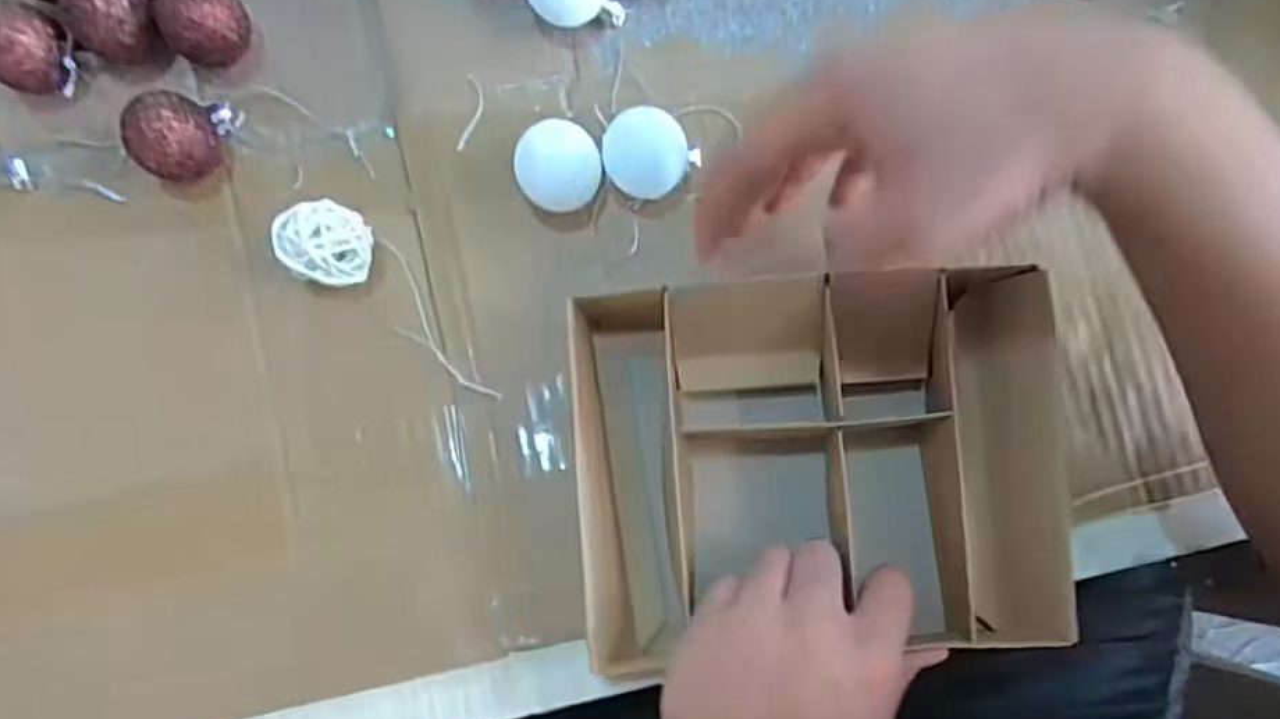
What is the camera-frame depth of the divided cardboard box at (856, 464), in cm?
37.9
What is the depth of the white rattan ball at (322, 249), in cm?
38.1
